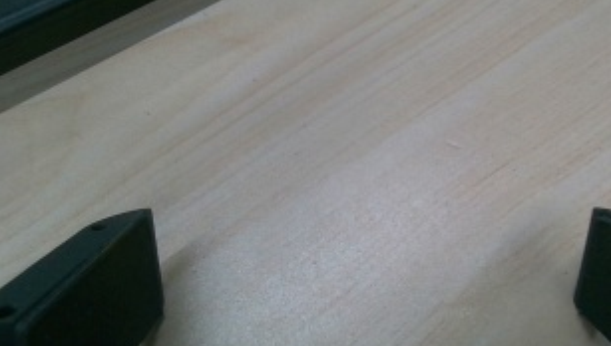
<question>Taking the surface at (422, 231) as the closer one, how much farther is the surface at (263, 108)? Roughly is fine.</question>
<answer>Around 3 centimetres.</answer>
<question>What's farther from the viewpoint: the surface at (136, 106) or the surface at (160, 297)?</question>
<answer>The surface at (136, 106).</answer>
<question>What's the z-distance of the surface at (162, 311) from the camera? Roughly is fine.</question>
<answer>Around 10 centimetres.</answer>
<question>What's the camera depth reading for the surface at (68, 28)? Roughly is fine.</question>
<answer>Around 19 centimetres.</answer>
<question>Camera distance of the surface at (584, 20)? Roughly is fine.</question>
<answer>Around 17 centimetres.</answer>
